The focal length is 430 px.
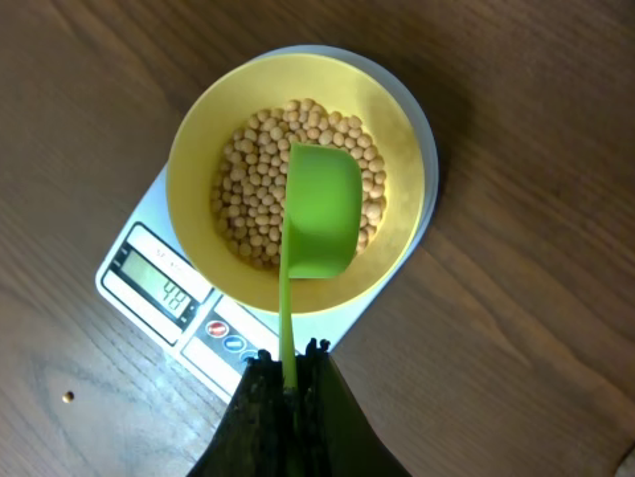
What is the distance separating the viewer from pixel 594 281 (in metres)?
0.27

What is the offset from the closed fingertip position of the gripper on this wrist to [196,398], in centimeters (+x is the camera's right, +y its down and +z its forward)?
(-7.6, 7.7, 20.0)

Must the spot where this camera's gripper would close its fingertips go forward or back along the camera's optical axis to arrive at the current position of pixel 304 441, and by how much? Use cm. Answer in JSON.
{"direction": "back", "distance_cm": 3.1}

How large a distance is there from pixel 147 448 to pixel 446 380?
21.4 cm

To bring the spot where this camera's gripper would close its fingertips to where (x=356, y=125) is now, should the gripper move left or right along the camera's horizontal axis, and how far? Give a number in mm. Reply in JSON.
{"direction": "right", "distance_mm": 29}

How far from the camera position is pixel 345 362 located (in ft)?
0.93

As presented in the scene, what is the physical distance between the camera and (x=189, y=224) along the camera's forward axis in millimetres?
210

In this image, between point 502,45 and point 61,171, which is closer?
point 502,45

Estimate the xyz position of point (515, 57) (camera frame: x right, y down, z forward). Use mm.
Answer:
(117, -108, 265)

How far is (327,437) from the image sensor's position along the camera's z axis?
0.200 feet

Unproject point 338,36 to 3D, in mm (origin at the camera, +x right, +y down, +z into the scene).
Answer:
(13, -128, 274)

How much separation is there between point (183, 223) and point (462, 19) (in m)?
0.21

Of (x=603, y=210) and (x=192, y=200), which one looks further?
(x=603, y=210)

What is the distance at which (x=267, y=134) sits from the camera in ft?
0.76

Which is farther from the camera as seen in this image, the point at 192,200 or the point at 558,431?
the point at 558,431

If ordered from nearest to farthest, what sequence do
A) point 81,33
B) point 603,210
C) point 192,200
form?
point 192,200, point 603,210, point 81,33

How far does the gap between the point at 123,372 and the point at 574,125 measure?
33.5cm

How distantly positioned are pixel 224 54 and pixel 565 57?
20.8 centimetres

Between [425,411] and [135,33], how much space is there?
31.8 cm

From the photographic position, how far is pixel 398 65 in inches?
10.67

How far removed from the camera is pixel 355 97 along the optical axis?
21.1 centimetres

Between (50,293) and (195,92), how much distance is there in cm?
18.2

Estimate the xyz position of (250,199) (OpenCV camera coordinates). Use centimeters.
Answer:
(-3.7, -2.1, 23.1)

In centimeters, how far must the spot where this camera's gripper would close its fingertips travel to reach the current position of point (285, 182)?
15.1

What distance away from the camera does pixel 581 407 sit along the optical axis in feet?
0.89

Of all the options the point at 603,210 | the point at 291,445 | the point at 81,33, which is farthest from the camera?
the point at 81,33

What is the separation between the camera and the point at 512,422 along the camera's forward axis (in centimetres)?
27.6
